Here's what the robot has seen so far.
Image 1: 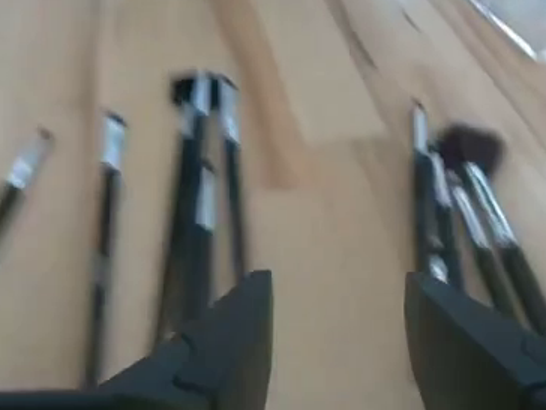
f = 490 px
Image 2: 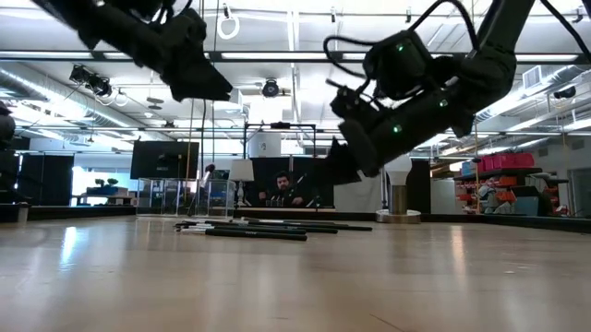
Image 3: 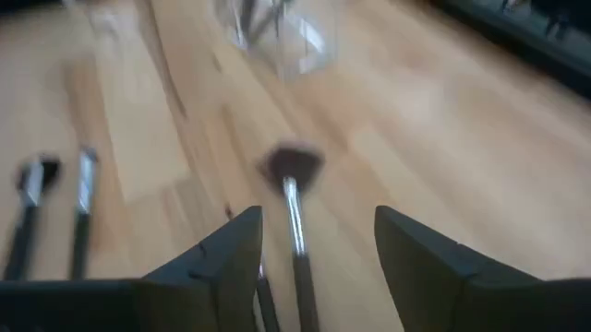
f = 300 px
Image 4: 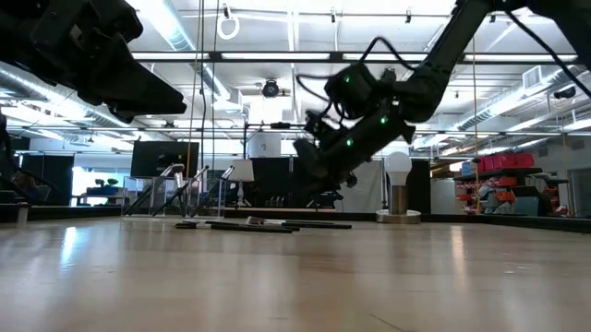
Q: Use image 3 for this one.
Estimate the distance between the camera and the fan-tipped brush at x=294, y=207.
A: Estimated at 6.5 in.
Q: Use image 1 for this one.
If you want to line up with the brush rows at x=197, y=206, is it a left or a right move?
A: Left, no doubt.
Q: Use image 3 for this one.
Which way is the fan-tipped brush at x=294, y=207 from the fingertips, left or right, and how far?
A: Best guess: 0.4 in to the left.
